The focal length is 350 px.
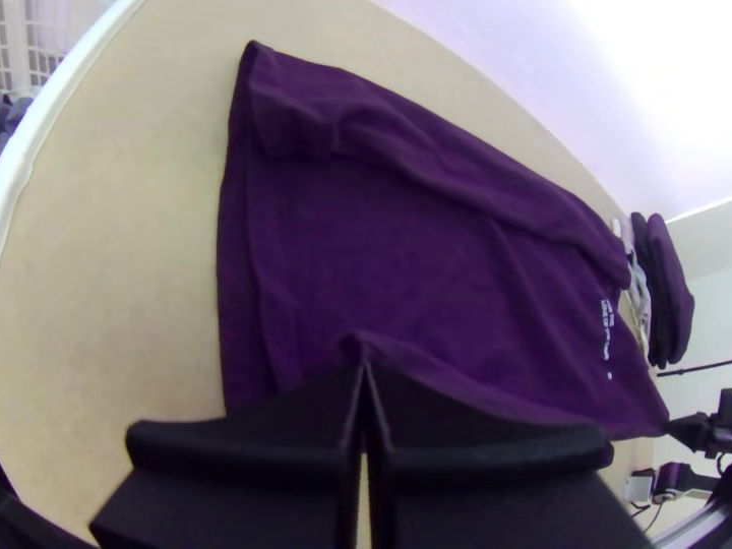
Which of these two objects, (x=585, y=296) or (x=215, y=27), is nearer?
(x=215, y=27)

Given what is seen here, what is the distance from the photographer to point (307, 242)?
217 millimetres

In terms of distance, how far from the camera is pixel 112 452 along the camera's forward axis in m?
0.128

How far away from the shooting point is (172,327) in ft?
0.541

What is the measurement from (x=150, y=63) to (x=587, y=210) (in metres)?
0.532

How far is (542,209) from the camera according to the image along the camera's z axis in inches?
13.94

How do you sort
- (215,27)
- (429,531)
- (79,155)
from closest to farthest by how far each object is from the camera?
(429,531) → (79,155) → (215,27)

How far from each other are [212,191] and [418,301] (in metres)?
0.157

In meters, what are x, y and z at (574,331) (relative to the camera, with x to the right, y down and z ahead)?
(0.244, 0.066, 0.354)

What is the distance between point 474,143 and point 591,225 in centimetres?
23.5

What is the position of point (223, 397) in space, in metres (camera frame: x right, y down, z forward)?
(-0.077, 0.066, 0.171)

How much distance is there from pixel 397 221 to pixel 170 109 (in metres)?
0.182

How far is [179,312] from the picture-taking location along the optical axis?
169 millimetres

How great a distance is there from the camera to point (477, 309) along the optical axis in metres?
0.273

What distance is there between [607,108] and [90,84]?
2.871 ft

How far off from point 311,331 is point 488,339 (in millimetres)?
150

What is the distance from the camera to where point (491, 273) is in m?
0.293

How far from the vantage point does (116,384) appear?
14.0 cm

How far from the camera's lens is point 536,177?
0.355m

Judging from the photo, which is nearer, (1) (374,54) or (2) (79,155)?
(2) (79,155)

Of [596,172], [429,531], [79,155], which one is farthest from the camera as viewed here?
[596,172]

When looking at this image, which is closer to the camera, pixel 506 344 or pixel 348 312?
pixel 348 312

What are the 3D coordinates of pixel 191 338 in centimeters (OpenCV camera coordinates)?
(-9.3, 3.4, 17.0)
